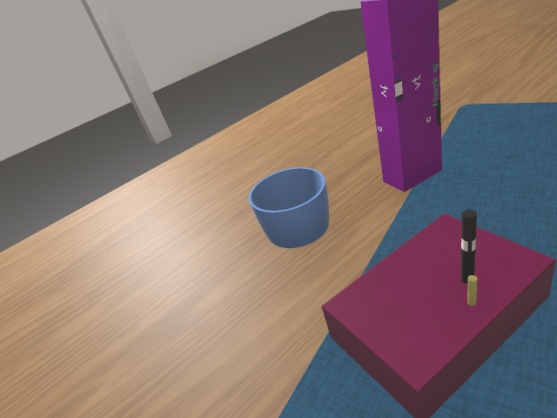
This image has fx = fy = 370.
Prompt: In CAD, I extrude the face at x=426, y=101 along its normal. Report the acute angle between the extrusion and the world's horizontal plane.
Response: 0 degrees

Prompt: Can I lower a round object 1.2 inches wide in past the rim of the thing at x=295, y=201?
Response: yep

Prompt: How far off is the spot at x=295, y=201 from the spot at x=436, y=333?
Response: 7.9 inches

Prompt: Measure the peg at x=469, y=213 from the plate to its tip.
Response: 1.9 inches

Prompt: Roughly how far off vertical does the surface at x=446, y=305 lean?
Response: 90 degrees

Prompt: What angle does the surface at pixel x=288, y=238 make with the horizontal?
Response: 81 degrees

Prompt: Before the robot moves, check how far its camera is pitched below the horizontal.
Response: 33 degrees

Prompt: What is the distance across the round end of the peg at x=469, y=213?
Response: 0.3 inches

